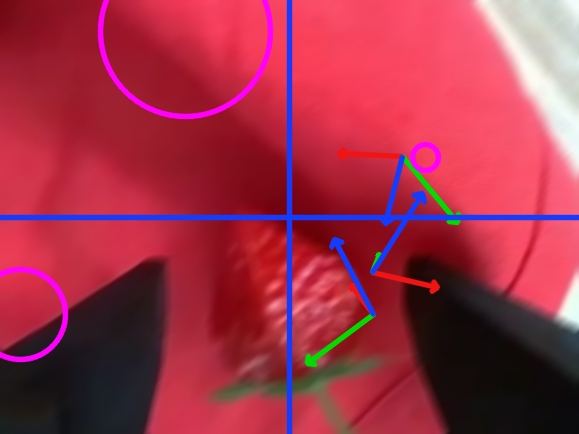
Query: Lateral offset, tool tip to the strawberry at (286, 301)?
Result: Left: 0.1 inches.
